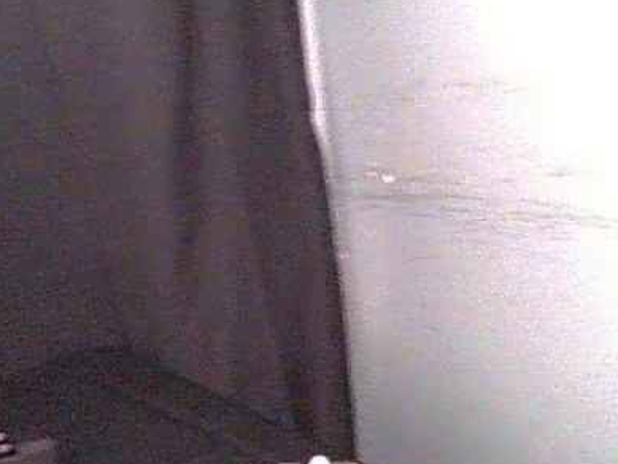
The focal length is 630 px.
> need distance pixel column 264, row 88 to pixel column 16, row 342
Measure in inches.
Around 17.9 in
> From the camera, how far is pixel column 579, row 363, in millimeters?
Around 695 mm
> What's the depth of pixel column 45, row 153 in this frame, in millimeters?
Around 742 mm
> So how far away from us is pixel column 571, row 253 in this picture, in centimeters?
Around 67.1 cm
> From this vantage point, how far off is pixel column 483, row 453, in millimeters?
Around 815 mm
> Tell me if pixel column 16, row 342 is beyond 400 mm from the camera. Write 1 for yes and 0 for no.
1
